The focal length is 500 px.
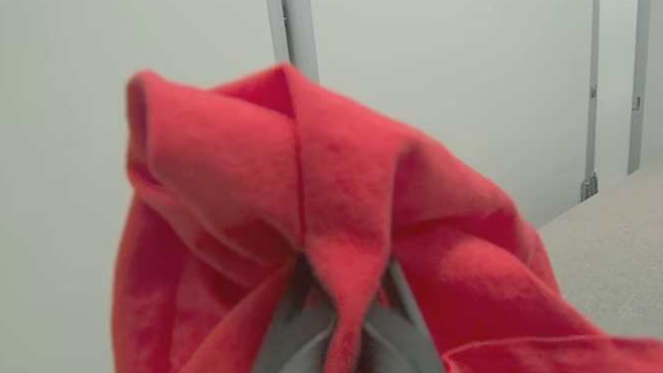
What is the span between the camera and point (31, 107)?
540mm

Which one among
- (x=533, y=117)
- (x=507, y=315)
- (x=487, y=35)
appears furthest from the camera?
(x=533, y=117)

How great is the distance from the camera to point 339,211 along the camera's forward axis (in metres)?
0.084

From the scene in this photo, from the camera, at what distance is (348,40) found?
81.1 cm

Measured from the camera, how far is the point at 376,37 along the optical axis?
0.847 metres

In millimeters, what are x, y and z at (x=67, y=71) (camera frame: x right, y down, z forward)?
(-289, -126, 559)

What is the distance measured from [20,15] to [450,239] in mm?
572

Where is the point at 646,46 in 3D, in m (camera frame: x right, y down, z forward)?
(0.790, -0.352, 1.197)

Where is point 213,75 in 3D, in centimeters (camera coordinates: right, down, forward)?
(-15.4, -14.6, 66.7)

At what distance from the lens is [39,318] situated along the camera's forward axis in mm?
566

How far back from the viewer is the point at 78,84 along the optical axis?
567mm

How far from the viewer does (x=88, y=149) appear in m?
0.581

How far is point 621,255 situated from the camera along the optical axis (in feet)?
2.014

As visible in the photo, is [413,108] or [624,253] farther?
[413,108]

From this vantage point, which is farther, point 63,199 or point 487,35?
point 487,35

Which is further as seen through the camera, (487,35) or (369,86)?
(487,35)

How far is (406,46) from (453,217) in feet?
2.748

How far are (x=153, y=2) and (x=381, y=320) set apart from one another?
623 millimetres

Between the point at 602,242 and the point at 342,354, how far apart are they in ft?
2.290

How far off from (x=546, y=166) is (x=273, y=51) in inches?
35.54

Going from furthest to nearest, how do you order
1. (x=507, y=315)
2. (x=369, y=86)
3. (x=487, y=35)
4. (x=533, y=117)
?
(x=533, y=117) → (x=487, y=35) → (x=369, y=86) → (x=507, y=315)

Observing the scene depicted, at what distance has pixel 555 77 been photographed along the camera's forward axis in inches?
50.17
